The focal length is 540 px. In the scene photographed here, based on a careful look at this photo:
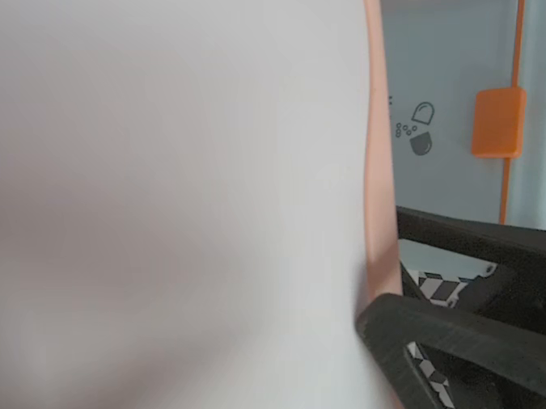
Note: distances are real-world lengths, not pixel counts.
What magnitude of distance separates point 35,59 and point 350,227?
0.105m

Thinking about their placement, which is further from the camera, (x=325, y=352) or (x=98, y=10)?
(x=325, y=352)

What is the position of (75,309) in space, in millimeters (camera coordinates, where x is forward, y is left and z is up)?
(88, 34, -17)

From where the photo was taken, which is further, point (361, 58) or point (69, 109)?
point (361, 58)

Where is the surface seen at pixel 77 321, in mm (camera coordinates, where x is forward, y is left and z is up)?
(88, 34, -19)

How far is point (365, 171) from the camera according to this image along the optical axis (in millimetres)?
168

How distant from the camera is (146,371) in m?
0.101

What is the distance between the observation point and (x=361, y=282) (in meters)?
0.171

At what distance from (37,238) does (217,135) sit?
1.81 inches

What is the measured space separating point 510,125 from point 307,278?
32.6cm

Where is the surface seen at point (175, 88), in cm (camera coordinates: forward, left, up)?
(10.4, 1.9, 2.1)

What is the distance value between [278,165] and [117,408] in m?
0.064

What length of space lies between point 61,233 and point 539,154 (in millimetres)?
404

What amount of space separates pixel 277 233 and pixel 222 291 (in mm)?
22

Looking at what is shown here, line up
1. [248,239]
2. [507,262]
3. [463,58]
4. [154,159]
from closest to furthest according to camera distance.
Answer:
[154,159] → [248,239] → [507,262] → [463,58]

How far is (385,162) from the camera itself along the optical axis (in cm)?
18.0

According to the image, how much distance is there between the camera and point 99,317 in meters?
0.092

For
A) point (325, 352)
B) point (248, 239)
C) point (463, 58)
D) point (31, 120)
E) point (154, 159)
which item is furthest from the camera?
point (463, 58)

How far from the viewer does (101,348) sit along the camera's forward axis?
93mm

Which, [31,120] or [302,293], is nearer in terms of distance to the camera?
[31,120]

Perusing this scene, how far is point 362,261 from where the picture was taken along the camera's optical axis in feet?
0.560

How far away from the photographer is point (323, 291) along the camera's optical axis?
0.153 m

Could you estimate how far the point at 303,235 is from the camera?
0.472 feet
